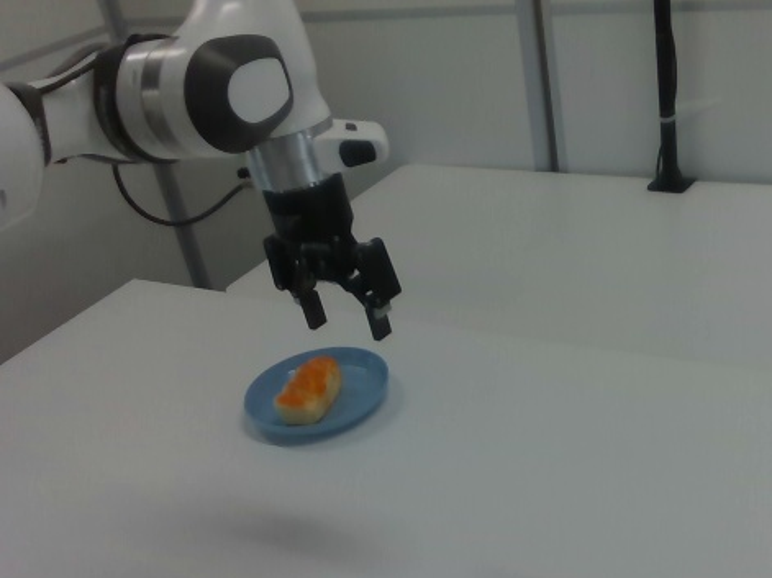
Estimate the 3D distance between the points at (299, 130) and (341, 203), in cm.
8.3
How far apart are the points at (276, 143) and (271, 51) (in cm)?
8.4
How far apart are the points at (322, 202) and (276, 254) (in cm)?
11.2
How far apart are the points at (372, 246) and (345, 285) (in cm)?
5.2
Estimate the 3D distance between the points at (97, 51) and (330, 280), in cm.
28.3
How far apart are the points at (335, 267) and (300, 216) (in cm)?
6.2
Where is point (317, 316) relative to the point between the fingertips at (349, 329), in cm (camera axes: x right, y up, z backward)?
-3.8, 1.5, -1.9
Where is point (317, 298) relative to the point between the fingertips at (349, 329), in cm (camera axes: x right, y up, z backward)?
-3.7, 3.3, -1.5
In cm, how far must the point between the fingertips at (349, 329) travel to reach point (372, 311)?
5.9
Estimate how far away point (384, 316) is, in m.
0.98
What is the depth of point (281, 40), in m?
0.84
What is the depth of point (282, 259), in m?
1.01
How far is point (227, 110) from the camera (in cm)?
78.2
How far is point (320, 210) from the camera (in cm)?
92.2
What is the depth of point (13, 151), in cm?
61.1
